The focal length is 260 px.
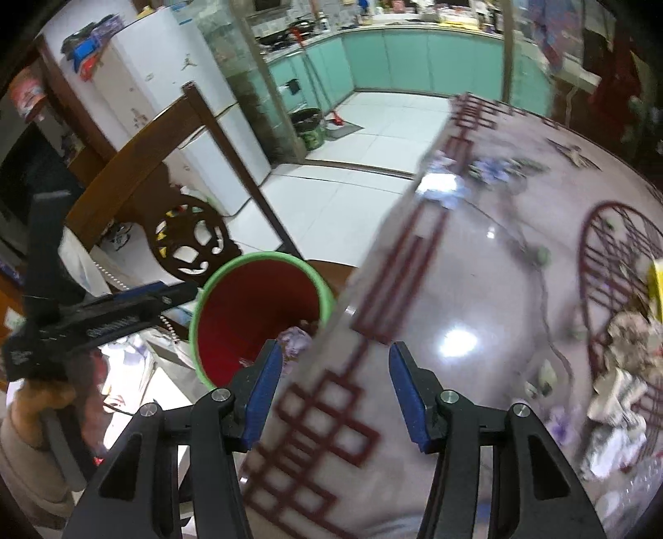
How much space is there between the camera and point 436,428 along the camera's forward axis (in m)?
0.064

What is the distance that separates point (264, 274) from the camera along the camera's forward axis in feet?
1.448

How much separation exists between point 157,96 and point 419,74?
219.4 centimetres

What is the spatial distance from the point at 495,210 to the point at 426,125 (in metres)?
1.811

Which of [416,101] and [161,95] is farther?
[416,101]

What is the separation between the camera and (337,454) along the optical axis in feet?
0.597

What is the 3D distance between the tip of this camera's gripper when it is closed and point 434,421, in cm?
7.0

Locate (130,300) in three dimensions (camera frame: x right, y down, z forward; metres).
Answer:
(-0.116, 0.012, 0.113)

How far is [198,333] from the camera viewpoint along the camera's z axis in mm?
386

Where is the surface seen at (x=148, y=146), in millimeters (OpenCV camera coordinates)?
(-330, -240, 325)

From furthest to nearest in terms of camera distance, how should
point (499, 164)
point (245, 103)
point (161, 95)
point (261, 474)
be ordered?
point (245, 103), point (161, 95), point (499, 164), point (261, 474)

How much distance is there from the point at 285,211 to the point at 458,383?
142.2 centimetres

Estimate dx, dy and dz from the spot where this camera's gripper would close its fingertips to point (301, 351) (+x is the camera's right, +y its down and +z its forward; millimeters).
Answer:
(-63, 105, 361)

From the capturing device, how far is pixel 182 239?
443 millimetres

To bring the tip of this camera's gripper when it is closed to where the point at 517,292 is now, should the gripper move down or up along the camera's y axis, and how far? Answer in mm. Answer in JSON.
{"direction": "up", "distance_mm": 24}

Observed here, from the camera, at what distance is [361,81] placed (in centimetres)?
209.8

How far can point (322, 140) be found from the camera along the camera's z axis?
1728mm

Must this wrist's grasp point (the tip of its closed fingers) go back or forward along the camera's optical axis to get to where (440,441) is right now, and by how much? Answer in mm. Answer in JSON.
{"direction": "back", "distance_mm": 69}

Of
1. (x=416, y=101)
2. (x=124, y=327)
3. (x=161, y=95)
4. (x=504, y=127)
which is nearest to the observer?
(x=124, y=327)

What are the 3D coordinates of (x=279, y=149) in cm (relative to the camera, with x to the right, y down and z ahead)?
(-38.3, -95.4, 167.4)

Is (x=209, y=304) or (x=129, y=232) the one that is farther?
(x=129, y=232)

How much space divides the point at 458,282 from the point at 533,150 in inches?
12.69

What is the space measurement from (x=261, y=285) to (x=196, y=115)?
14.28 inches

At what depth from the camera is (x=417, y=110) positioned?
1753 millimetres

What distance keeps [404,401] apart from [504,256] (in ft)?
0.731

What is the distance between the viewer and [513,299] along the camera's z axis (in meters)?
0.205

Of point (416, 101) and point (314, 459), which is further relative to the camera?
point (416, 101)
